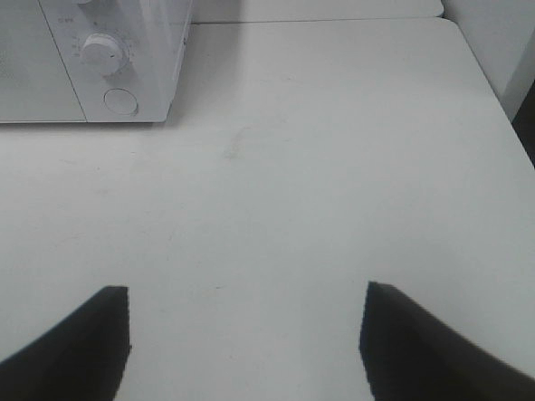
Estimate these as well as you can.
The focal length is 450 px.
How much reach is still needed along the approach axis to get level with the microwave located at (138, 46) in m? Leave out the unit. 0.374
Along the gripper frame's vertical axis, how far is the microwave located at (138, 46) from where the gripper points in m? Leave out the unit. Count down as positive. -0.054
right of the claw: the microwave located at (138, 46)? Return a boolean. False
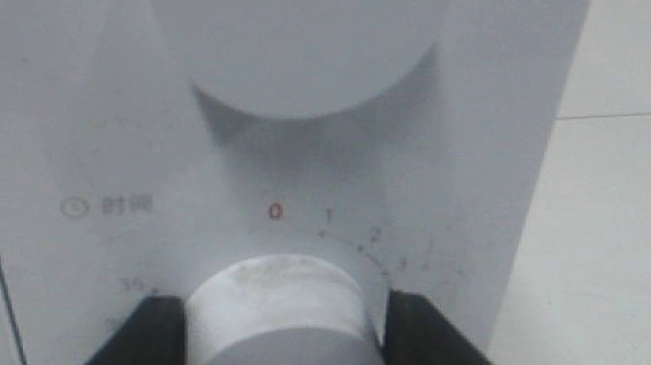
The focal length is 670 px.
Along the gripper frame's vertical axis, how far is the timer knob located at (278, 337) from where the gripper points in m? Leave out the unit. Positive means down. -0.008
